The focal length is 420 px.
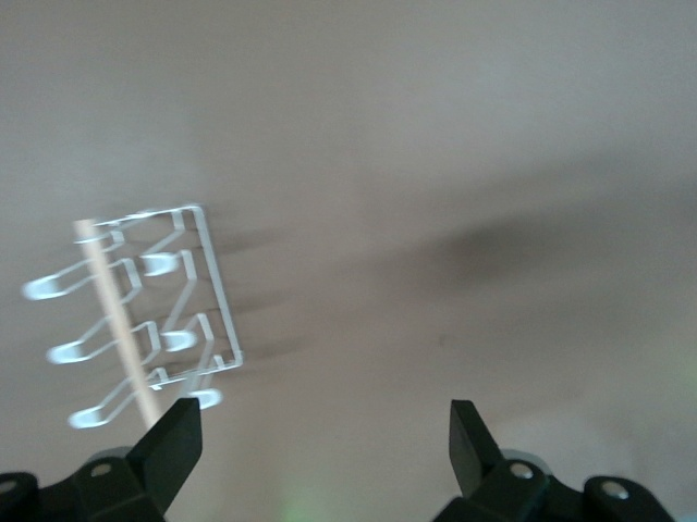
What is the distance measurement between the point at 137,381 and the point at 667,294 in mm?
790

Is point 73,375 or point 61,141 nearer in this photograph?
point 61,141

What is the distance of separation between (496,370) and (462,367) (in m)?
0.059

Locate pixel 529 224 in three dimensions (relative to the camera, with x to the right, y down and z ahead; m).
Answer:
(0.266, -0.062, 0.629)

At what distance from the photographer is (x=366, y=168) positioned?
1.876 ft

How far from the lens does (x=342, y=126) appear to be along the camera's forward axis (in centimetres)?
55.5

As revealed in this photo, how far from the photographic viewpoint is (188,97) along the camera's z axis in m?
0.517

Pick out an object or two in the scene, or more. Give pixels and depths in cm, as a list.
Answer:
- cup holder (142,314): 56.5 cm

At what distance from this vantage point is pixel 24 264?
1.735ft

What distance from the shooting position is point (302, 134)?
548 mm

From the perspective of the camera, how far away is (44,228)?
52.3cm

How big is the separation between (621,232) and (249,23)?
61.7 centimetres

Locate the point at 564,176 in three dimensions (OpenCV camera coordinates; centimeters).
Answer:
(31.5, -13.2, 62.2)

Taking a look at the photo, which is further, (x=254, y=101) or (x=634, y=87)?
(x=634, y=87)

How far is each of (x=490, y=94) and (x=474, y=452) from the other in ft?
1.850

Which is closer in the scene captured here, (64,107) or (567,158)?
(64,107)

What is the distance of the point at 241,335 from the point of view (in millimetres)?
594

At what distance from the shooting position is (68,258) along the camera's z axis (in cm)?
53.6
